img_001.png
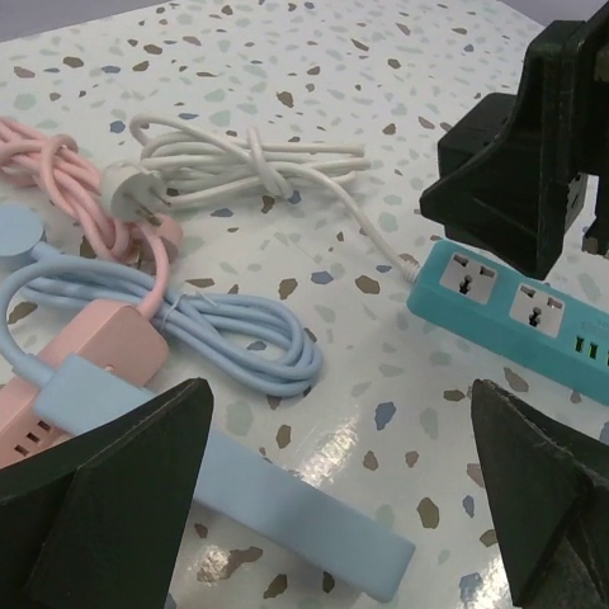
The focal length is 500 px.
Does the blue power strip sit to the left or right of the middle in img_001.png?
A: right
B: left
A
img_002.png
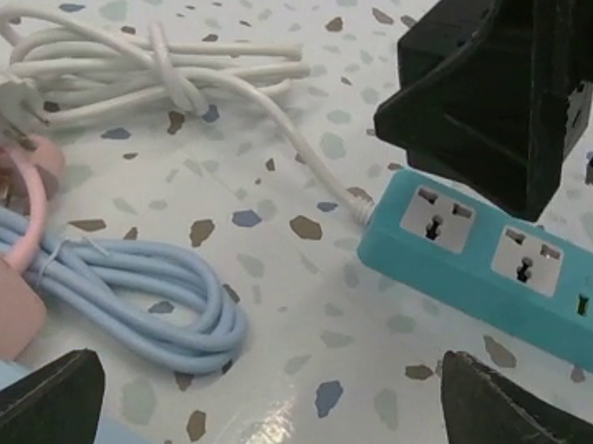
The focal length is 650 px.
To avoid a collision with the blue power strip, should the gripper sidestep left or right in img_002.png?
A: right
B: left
B
